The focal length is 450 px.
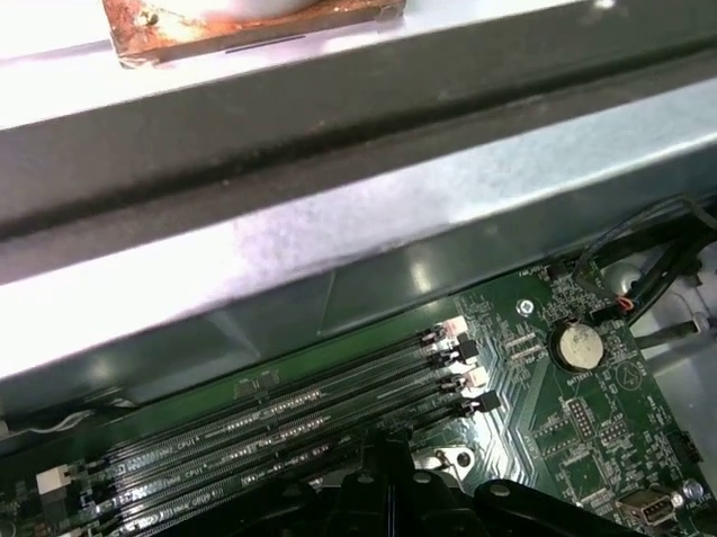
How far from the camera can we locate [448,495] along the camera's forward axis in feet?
0.310

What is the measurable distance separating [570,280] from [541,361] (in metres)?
0.041

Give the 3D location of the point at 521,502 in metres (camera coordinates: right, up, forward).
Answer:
(0.034, -0.049, 0.091)

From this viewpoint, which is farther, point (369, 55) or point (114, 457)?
point (114, 457)

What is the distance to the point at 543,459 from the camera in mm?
182

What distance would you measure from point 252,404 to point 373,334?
2.16 inches

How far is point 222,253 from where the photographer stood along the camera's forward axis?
3.5 centimetres

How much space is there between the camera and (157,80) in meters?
0.228

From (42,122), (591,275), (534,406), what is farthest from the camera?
(591,275)

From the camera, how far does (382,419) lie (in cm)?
17.6

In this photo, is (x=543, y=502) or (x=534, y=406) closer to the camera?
(x=543, y=502)

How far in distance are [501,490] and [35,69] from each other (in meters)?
0.271

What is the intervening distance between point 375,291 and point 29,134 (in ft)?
0.317

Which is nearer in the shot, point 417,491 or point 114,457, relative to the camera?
point 417,491

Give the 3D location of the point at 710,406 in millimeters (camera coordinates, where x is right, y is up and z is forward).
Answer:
(170, -67, 212)

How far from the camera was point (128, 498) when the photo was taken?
0.156 metres

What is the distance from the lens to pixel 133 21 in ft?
0.747

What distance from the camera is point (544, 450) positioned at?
0.183m

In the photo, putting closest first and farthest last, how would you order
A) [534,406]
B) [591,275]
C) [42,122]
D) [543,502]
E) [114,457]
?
[42,122] → [543,502] → [114,457] → [534,406] → [591,275]

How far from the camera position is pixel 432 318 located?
19.1 centimetres

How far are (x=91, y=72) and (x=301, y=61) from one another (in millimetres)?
240

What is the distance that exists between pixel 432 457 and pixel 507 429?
1.35 inches

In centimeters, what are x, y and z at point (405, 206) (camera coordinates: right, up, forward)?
(0.4, 0.5, 3.8)
